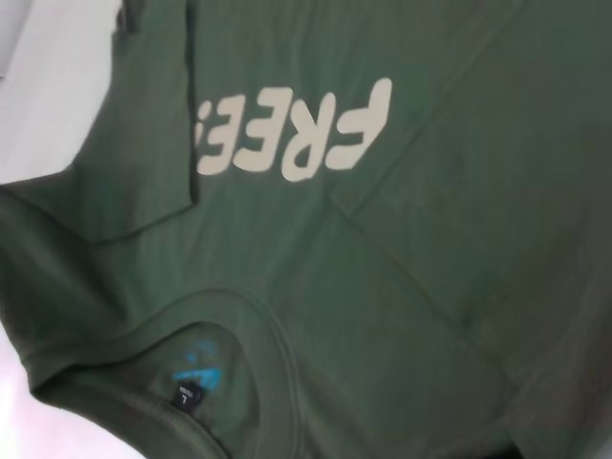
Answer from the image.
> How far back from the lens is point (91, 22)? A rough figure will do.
617 mm
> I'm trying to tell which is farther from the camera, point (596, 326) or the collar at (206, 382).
the collar at (206, 382)
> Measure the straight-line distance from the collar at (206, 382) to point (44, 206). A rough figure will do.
227 mm
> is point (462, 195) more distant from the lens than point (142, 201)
nope
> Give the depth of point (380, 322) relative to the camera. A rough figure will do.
253 mm
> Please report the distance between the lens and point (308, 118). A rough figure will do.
327 mm
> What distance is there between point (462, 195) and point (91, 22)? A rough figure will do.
518 mm
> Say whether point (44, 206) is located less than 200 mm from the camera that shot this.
nope
